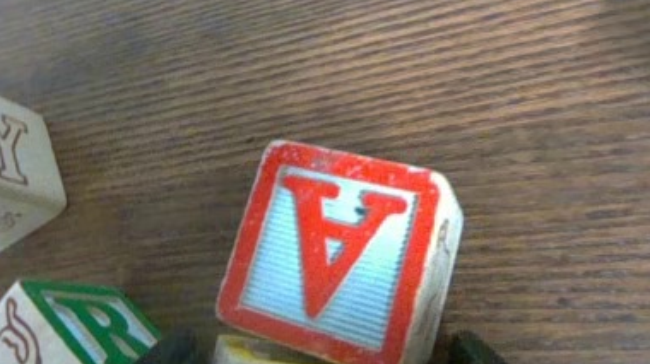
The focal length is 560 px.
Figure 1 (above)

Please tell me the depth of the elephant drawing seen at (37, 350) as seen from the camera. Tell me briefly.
Close to 9.6 cm.
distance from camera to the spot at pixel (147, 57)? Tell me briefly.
Looks like 14.6 cm.
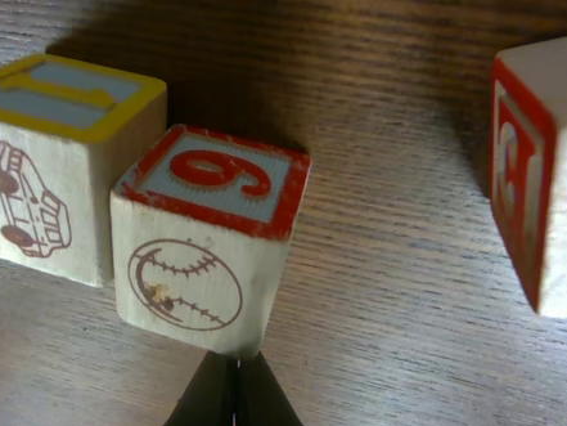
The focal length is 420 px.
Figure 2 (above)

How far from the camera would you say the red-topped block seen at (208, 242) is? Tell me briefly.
Close to 6.4 cm.
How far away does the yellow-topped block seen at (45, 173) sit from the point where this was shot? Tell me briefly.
Depth: 6.1 cm.
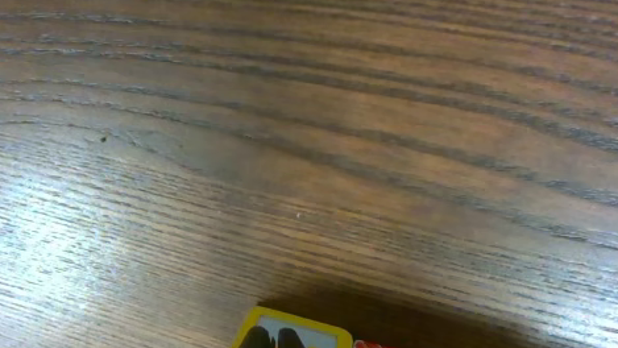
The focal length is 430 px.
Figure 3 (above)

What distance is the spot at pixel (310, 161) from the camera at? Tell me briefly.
Around 10.8 cm.
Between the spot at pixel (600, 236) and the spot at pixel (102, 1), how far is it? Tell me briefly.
Around 13.2 cm.
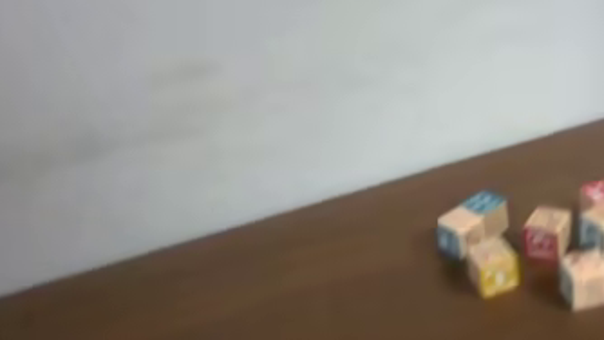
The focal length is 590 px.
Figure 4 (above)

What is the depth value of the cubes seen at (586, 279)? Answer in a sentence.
I'd say 38.9 cm.
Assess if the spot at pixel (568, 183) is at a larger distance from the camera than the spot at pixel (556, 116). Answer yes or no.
No
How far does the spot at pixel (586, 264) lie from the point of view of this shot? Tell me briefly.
Looks like 39.7 cm.
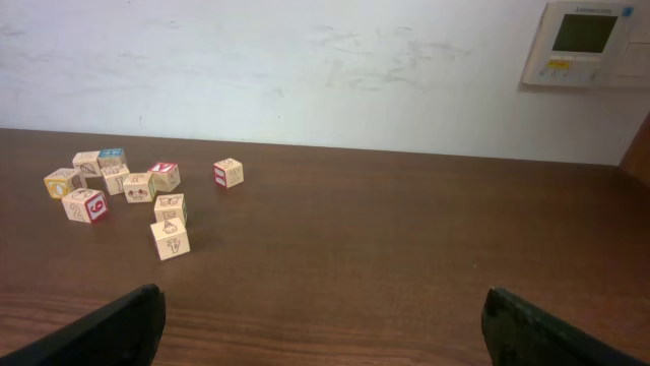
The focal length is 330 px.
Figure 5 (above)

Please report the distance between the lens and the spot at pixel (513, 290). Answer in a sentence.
That's 33.3 cm.
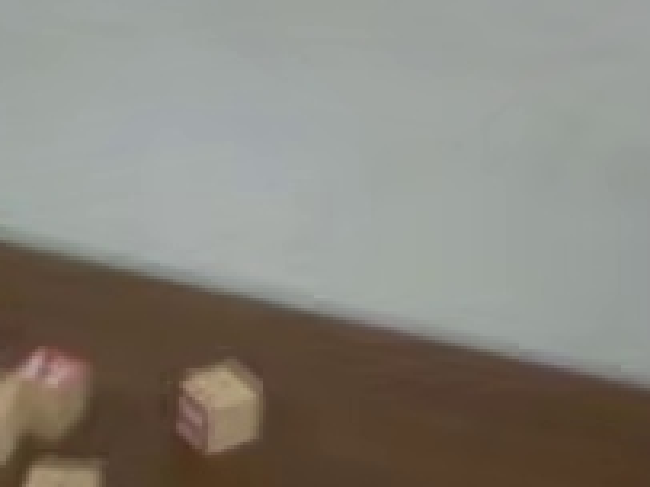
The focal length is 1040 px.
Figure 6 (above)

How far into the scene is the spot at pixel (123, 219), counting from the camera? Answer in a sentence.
I'd say 69.9 cm.
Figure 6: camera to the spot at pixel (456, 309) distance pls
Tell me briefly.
Estimated at 67.2 cm.
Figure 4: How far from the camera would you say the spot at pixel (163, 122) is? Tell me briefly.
Around 59.9 cm.
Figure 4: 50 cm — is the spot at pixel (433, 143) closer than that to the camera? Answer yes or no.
No
